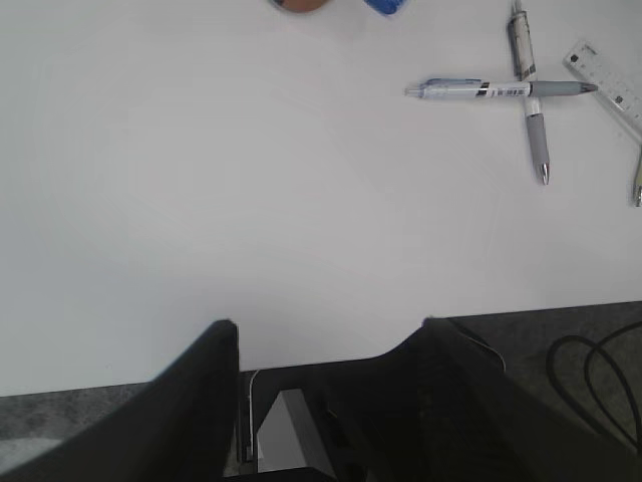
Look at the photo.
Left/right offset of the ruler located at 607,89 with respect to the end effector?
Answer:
right 231 mm
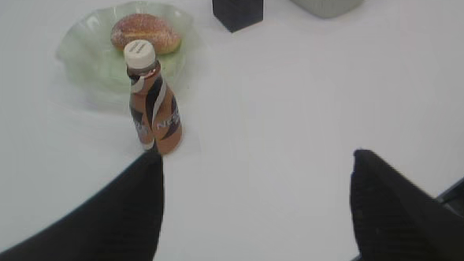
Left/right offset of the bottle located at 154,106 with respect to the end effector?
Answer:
left 116 mm
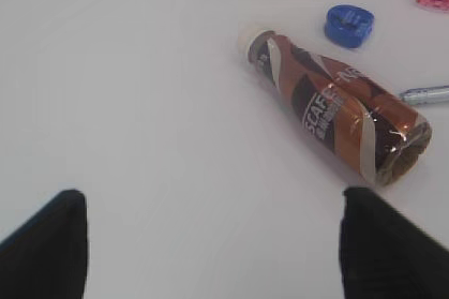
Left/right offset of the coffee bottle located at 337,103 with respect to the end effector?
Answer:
right 88 mm
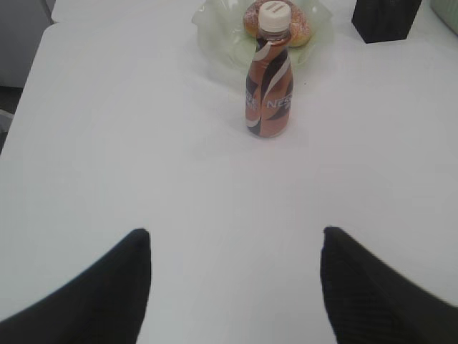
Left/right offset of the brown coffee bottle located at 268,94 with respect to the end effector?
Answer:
right 40 mm
